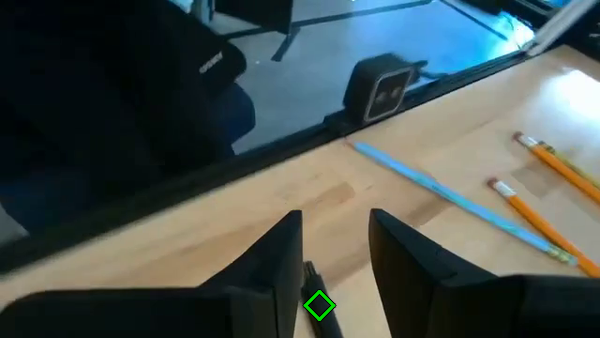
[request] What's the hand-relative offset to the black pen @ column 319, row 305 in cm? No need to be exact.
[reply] About 0 centimetres left, 7 centimetres down and 3 centimetres forward.
